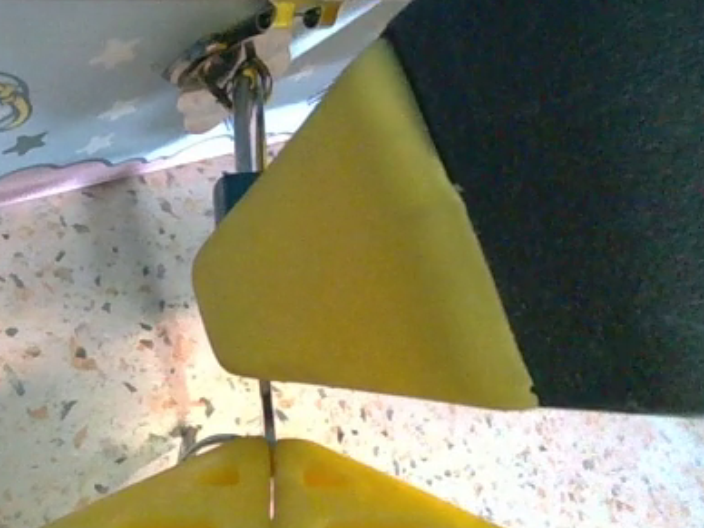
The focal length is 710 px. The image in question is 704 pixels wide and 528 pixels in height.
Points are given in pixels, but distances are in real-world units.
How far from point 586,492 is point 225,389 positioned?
0.394ft

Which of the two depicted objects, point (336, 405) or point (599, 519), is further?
point (599, 519)

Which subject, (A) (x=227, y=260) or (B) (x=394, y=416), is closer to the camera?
(A) (x=227, y=260)

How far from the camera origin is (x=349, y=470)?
3.27 inches

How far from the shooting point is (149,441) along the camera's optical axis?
117mm

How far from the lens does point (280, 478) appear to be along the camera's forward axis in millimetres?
80

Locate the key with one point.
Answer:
[267,412]

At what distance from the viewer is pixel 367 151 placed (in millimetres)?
65

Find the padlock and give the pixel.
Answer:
(225,196)

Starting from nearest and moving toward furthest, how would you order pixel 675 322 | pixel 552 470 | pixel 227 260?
pixel 675 322
pixel 227 260
pixel 552 470

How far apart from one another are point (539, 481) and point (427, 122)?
0.151 m

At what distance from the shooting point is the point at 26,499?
3.89 inches

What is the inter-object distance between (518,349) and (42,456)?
75 millimetres

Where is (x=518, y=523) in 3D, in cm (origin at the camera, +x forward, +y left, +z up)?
(17.9, -3.9, -6.2)

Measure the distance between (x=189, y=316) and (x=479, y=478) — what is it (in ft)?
0.277

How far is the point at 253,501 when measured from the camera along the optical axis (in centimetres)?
7.5

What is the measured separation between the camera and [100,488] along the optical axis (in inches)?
4.24

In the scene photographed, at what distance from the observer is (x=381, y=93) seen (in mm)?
63

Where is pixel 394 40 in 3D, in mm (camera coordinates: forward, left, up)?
(64, -4, 20)
